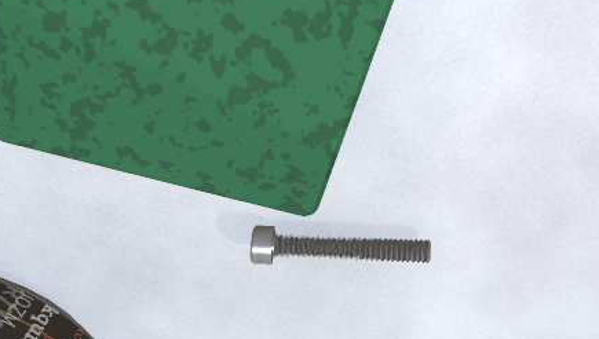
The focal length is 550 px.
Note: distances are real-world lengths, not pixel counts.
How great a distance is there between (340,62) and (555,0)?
0.172 feet

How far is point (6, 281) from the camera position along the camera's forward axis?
15.0cm

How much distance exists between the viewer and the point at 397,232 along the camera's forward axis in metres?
0.141

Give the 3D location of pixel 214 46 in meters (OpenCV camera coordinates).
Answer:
(-0.014, -0.021, 0.093)

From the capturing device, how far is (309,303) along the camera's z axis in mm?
155

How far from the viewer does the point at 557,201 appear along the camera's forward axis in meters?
0.133

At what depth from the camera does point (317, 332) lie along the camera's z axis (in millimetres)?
160

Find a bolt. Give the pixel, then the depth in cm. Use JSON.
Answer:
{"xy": [333, 247], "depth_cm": 13.7}

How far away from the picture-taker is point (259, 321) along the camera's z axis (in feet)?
0.522

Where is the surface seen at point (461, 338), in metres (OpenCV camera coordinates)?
(0.048, 0.050, 0.159)

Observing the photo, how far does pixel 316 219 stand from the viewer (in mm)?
140

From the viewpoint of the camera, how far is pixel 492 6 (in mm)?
110
